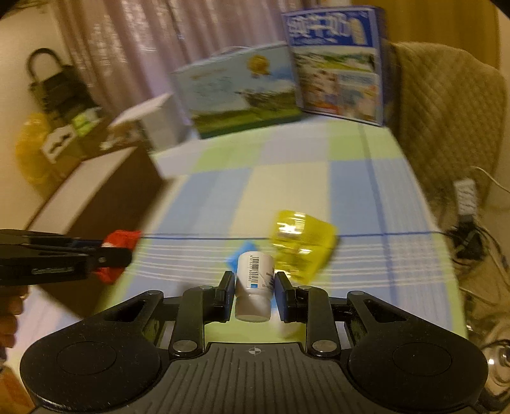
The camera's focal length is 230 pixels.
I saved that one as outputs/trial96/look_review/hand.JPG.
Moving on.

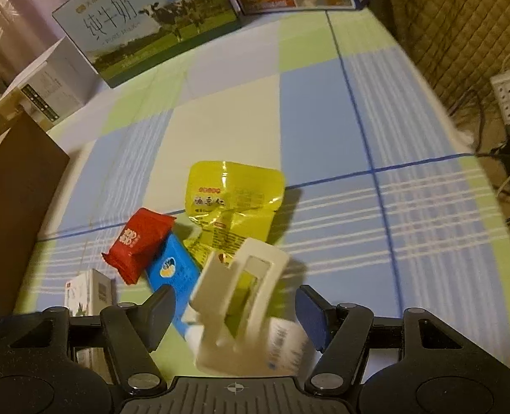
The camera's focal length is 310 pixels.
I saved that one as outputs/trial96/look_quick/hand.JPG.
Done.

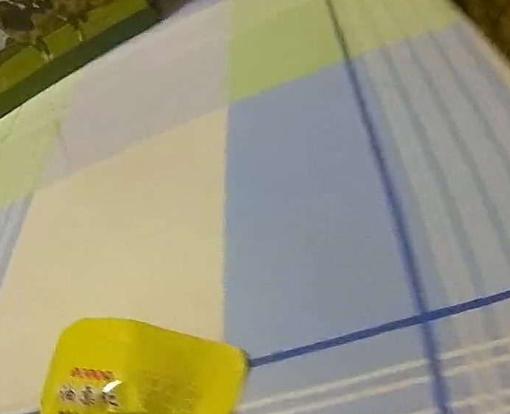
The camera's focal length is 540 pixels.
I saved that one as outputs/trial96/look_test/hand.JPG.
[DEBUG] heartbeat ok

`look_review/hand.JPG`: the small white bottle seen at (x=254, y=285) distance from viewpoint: 134 millimetres
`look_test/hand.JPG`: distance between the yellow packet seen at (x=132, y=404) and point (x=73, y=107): 308 millimetres
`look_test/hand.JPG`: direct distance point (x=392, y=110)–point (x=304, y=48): 94 millimetres
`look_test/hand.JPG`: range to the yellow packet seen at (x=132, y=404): 174 millimetres
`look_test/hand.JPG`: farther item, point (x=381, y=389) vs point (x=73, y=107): Point (x=73, y=107)
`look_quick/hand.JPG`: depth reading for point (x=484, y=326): 141 millimetres
